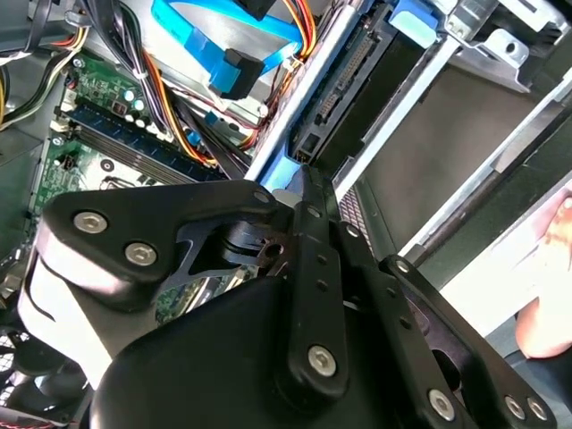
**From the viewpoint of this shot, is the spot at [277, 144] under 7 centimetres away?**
no

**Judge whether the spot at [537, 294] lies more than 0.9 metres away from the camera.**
no

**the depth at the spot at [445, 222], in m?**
Somewhere near 0.156 metres.

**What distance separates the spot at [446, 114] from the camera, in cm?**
The depth is 22.9 centimetres.

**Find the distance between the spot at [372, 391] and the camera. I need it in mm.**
About 73 millimetres from the camera.

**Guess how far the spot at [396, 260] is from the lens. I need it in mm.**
Its depth is about 124 millimetres.

